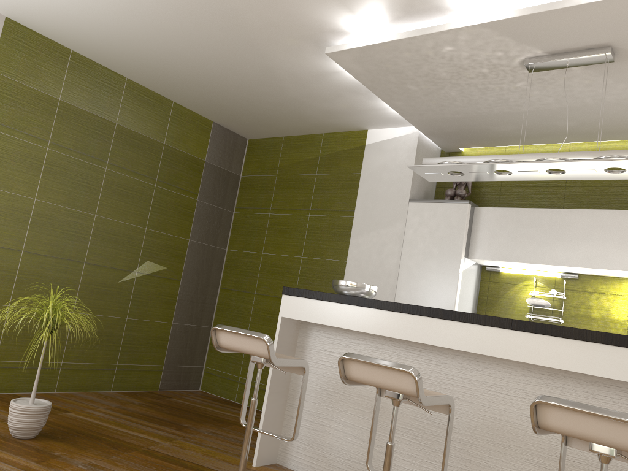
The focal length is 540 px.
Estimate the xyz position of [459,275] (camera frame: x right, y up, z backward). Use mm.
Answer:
(1140, -316, -4273)

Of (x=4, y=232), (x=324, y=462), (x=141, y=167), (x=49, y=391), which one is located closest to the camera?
(x=324, y=462)

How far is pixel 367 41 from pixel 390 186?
1683 mm

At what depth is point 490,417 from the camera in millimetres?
2809

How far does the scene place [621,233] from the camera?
12.4ft

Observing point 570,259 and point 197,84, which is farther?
point 197,84

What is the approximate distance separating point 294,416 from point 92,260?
2.30 metres

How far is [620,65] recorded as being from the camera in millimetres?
3101

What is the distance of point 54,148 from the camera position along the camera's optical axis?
4346mm

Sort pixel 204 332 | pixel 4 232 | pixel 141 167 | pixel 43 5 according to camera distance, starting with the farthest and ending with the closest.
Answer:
pixel 204 332 → pixel 141 167 → pixel 4 232 → pixel 43 5

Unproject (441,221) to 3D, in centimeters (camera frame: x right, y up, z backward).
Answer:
(105, 12, -446)

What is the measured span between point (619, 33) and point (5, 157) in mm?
4099

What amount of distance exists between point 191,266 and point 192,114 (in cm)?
152

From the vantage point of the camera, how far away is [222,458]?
11.3ft

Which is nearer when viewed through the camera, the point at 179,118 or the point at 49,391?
the point at 49,391

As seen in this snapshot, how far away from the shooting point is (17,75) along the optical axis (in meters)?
4.10

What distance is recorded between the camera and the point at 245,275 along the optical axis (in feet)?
18.5

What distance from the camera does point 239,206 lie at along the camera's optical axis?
5910mm

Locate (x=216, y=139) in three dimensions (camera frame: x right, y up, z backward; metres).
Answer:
(-1.02, 1.00, -5.68)

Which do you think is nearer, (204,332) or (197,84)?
(197,84)

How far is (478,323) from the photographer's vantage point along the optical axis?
274 cm

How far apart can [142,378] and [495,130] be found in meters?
3.84

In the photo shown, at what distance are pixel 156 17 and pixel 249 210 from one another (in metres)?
2.50
